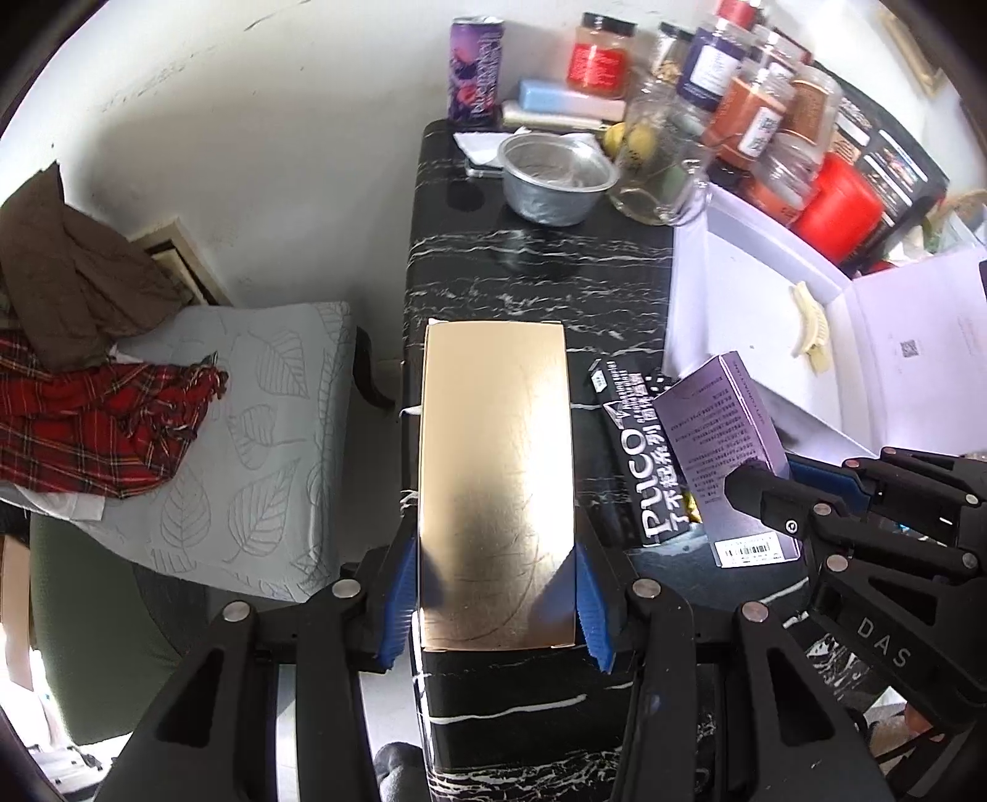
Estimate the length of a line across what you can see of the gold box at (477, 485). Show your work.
True size ≈ 4.3 cm
Edges: (418, 486), (573, 485)
Apparent size = √((573 − 418)² + (486 − 485)²) = 155 px
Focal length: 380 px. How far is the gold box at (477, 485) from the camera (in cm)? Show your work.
Depth = focal length × true size ÷ apparent size = 380 × 4.3 ÷ 155 = 10.5 cm
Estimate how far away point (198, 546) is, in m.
0.41
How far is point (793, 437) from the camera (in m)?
0.21
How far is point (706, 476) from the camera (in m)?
0.17
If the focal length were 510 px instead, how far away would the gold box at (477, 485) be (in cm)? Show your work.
Depth = focal length × true size ÷ apparent size = 510 × 4.3 ÷ 155 = 14.1 cm
